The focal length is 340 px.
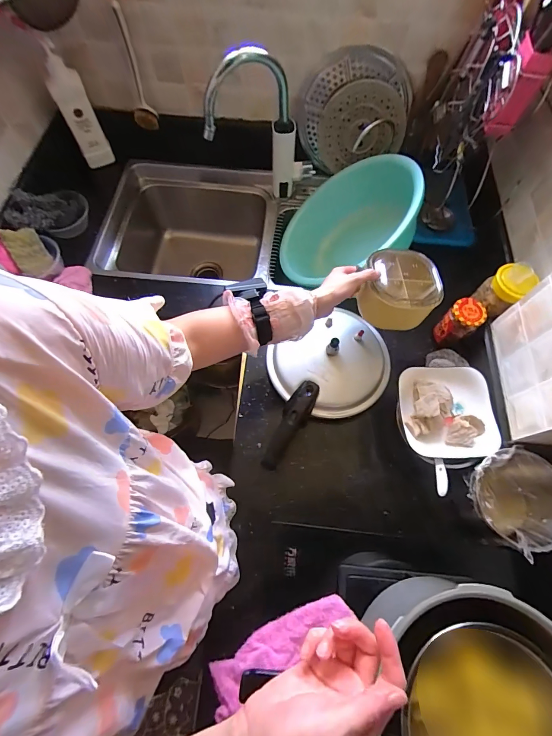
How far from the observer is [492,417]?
625mm

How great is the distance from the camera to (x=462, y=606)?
39.3 cm

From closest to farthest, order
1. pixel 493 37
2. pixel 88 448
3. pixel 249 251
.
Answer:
pixel 88 448, pixel 493 37, pixel 249 251

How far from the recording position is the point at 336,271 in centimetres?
60.5

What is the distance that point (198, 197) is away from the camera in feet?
3.371

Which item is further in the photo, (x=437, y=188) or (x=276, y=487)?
(x=437, y=188)

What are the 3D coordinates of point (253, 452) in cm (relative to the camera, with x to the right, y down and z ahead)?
(-4.5, 17.2, 68.3)

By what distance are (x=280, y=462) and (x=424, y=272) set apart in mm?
455

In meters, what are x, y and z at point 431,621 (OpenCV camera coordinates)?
(0.177, 0.289, 0.384)

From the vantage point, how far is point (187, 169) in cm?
96.6

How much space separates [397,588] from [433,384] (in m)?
0.352

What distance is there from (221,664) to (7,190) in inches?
41.07

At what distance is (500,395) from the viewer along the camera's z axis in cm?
62.7

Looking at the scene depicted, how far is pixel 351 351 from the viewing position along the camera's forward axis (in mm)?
719

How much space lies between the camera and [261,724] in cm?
25.9

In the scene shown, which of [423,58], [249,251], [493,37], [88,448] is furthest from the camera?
[249,251]

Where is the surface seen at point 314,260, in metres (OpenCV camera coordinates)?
(0.117, -0.326, 1.017)

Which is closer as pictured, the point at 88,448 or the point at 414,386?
the point at 88,448

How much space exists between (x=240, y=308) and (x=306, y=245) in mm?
605

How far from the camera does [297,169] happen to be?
0.901 meters

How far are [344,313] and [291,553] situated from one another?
49.6 cm

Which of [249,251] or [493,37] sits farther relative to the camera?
[249,251]

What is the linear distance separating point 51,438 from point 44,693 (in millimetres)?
171
